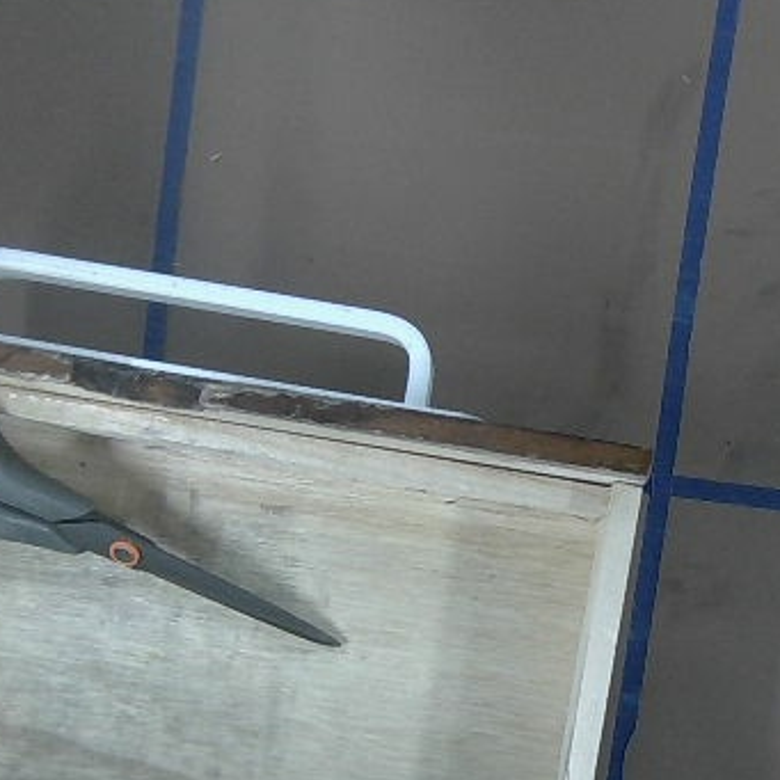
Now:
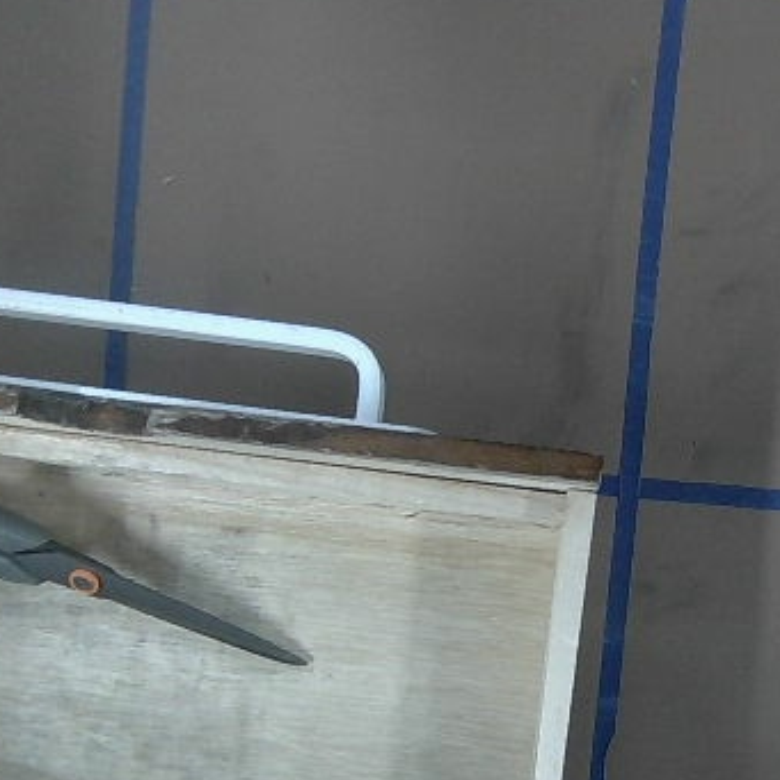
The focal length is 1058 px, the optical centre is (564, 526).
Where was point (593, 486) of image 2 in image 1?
[641, 480]
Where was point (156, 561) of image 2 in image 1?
[195, 536]
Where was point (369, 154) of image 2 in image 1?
[417, 140]
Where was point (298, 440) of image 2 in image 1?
[349, 421]
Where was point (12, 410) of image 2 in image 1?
[65, 378]
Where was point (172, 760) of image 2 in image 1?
[202, 735]
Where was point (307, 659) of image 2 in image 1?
[341, 641]
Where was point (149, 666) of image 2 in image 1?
[184, 641]
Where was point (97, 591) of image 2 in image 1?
[136, 563]
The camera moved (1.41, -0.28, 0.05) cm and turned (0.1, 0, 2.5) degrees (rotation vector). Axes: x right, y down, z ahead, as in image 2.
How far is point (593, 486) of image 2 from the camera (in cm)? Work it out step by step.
Same point in image 1: (641, 480)
Lens distortion: small
With the camera's turn undone = (641, 480) rotated by (-0.1, 0, -2.5) degrees = (639, 479)
Parallax in x = 639 - 593 = 46 px
Pixels from centre = 639 - 564 = 75 px
Depth = (focal length × move right - pixels from centre × move ahead) / parallax = (1058 × 1.41 - 75 × 0.05) / 46 = (1491.78 - 3.75) / 46 = 1488.03 / 46 = 32.3 cm
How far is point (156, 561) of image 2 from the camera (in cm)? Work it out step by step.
Same point in image 1: (195, 536)
Lens distortion: small
With the camera's turn undone = (195, 536) rotated by (-0.1, 0, -2.5) degrees = (196, 554)
Parallax in x = 196 - 156 = 40 px
Pixels from centre = 196 - 564 = -368 px
Depth = (focal length × move right - pixels from centre × move ahead) / parallax = (1058 × 1.41 - (-368) × 0.05) / 40 = (1491.78 - (-18.4)) / 40 = 1510.18 / 40 = 37.8 cm
